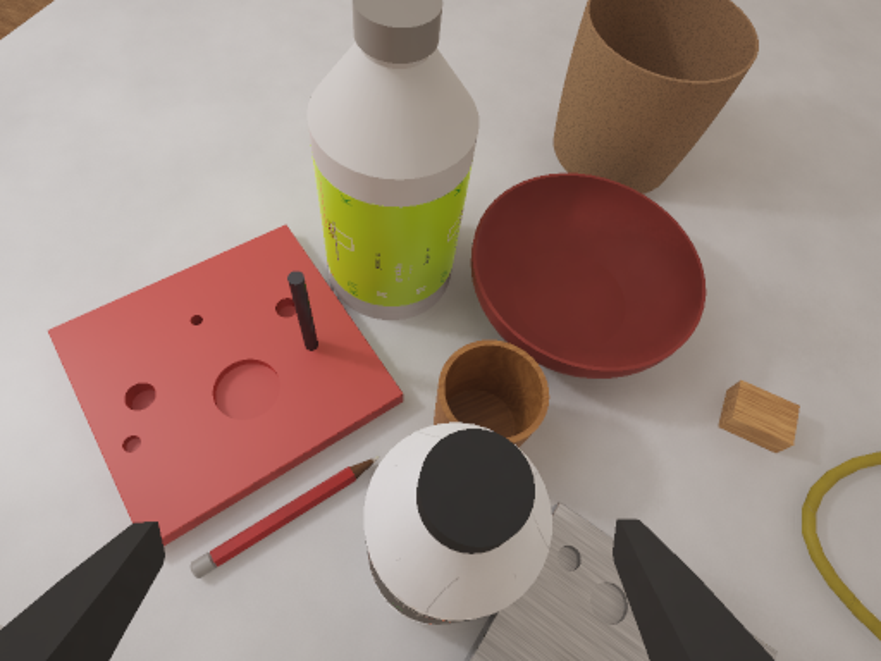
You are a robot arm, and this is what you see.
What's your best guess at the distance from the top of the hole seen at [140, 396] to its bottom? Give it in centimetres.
About 1 cm
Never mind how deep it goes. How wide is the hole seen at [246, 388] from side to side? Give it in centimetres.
About 3 cm
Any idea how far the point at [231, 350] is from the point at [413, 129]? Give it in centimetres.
About 14 cm
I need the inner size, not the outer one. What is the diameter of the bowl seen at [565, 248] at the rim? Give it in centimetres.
About 12 cm
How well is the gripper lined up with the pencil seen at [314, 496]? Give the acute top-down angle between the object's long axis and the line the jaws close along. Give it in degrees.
About 34°
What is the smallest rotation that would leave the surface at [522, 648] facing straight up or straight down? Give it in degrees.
About 0°
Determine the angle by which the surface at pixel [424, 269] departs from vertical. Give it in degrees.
About 0°
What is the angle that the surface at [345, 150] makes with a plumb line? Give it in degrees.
About 35°
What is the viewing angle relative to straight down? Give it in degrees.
About 29°
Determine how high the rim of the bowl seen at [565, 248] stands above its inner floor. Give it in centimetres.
About 3 cm
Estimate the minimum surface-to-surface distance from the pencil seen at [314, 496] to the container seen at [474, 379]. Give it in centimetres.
About 3 cm
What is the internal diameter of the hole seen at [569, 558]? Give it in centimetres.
About 1 cm
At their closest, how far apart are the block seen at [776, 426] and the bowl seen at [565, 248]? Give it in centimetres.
About 4 cm
